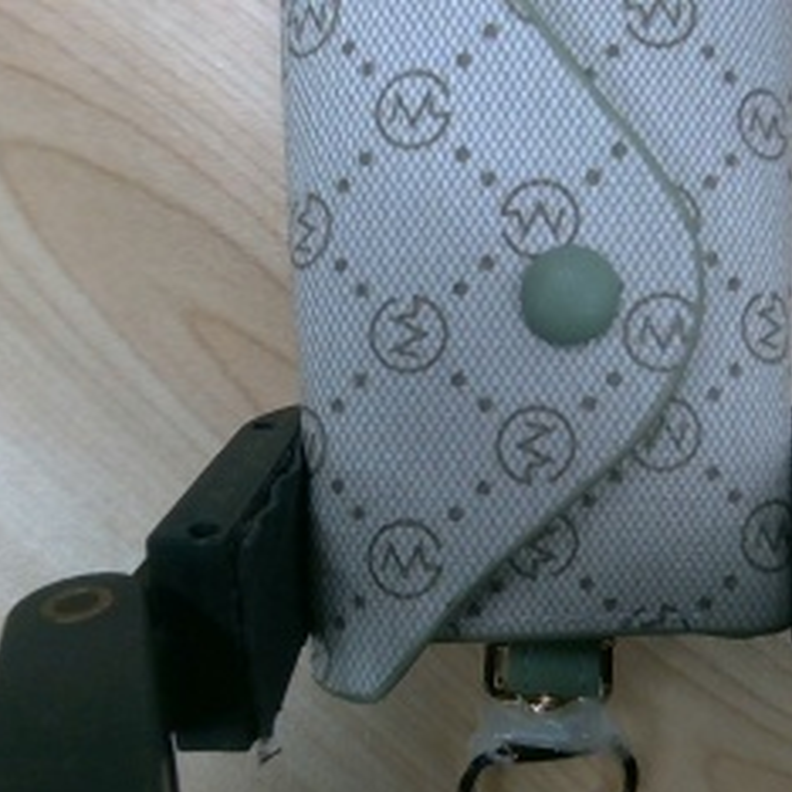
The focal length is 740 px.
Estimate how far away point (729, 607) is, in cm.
7.6
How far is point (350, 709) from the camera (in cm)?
11.8
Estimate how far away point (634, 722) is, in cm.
11.7
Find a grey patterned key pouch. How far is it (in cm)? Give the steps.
Pixel: (546, 255)
Edges: (302, 350), (786, 350)
Size in pixels = 786 - 302 = 484 px
True size ≈ 4.9 cm
Depth = focal length * true size / size in pixels = 740 * 4.9 / 484 = 7.5 cm
